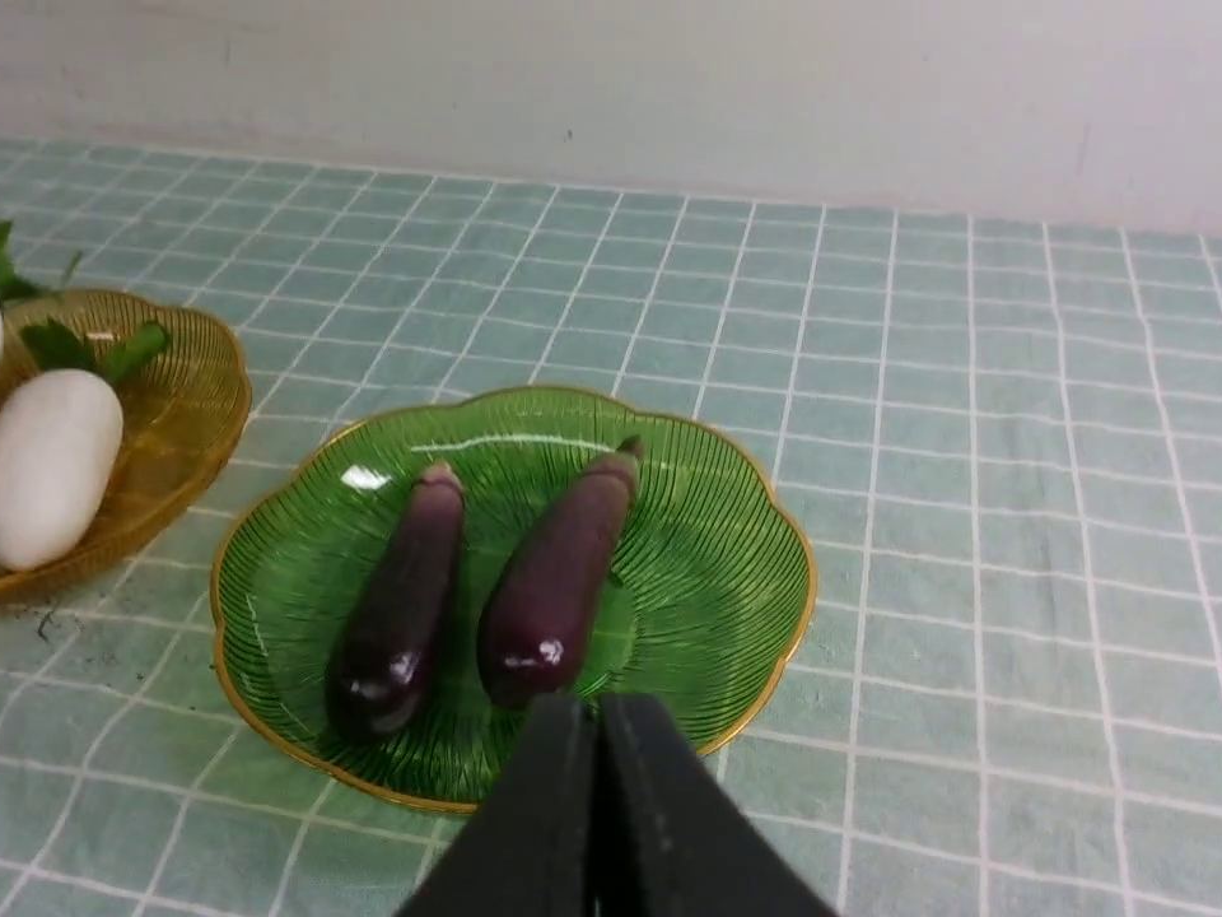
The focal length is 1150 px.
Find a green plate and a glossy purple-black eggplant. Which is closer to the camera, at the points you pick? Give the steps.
Green plate: pixel (712, 590), depth ≈ 52.2 cm
Glossy purple-black eggplant: pixel (377, 679), depth ≈ 44.8 cm
Comparison: 44.8 < 52.2
Closer to the camera: glossy purple-black eggplant
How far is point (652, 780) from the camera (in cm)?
9.5
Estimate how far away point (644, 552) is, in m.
0.547
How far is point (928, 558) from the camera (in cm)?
54.1
